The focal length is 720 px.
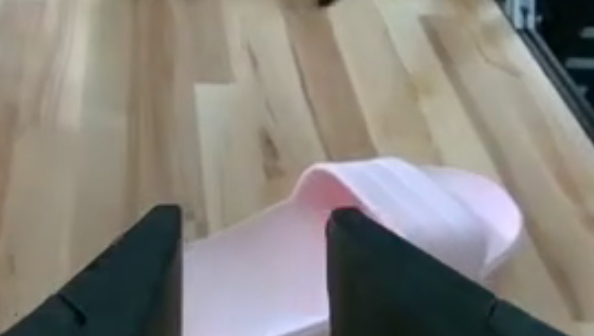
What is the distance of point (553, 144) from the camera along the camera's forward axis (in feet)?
1.969

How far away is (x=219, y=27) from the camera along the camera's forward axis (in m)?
0.634

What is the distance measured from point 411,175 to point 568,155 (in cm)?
18.9

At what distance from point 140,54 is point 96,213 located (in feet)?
0.589

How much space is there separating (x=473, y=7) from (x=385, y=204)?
38.4 cm

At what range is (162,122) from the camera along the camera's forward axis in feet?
1.742

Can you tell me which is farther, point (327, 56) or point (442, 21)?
point (442, 21)

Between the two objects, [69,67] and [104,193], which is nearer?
[104,193]

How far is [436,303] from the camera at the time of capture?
0.251ft

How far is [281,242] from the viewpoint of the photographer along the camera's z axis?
437mm

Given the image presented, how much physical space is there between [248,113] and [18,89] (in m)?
0.179

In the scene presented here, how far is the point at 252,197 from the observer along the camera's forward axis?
1.625 feet

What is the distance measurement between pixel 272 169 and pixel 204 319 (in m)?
0.160

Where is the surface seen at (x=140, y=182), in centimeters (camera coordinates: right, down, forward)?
(-10.8, 1.0, 48.5)

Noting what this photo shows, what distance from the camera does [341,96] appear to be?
0.596 m

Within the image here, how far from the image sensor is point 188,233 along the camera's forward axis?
46.2 cm

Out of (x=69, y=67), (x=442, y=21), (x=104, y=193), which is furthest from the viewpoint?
(x=442, y=21)

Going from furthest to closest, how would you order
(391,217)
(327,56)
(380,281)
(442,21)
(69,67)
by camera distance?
(442,21) → (327,56) → (69,67) → (391,217) → (380,281)

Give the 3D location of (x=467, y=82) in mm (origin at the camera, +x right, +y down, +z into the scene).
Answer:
(144, -75, 641)

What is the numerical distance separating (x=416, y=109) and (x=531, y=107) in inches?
4.08

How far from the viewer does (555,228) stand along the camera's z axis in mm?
532

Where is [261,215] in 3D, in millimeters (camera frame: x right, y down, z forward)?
(-23, 29, 448)
